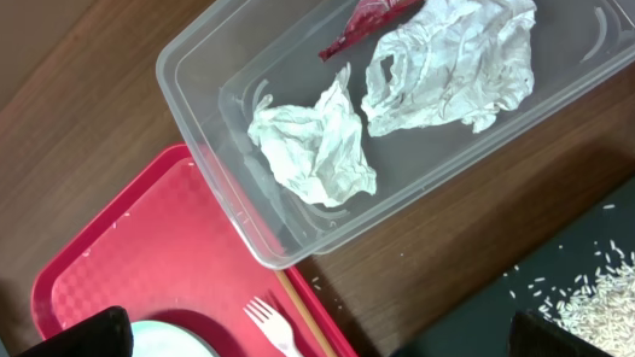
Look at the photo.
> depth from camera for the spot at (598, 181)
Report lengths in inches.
11.4 in.
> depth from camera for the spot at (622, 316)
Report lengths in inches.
10.9 in.
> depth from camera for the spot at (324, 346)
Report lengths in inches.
13.5 in.
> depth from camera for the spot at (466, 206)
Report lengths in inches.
12.5 in.
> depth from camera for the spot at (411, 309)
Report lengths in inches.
12.9 in.
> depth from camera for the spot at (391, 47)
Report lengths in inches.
12.5 in.
